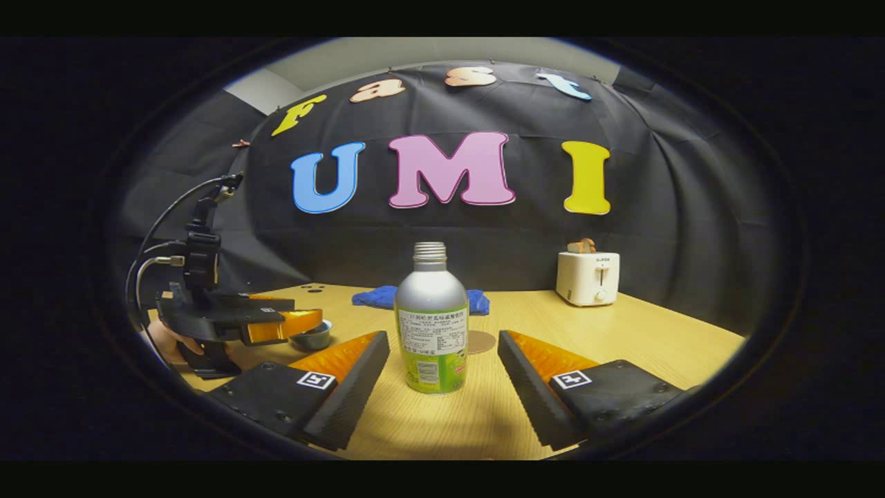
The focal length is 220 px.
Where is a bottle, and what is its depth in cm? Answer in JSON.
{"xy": [431, 305], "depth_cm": 17.5}
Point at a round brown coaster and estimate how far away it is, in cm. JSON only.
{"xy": [480, 341], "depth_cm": 34.9}
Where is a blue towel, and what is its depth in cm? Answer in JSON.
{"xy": [376, 298], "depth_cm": 57.3}
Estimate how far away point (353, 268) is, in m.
0.728
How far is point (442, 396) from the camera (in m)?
0.202
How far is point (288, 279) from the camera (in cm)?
68.4
